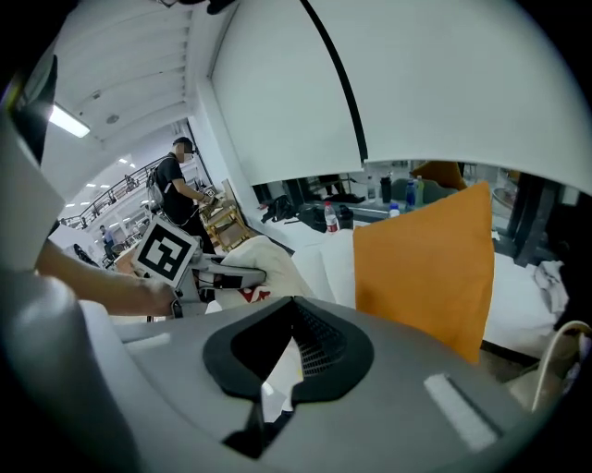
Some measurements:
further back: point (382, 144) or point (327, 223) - Point (327, 223).
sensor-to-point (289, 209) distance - 1.395 meters.
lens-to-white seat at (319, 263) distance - 0.655 meters.
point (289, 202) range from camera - 1.399 meters.
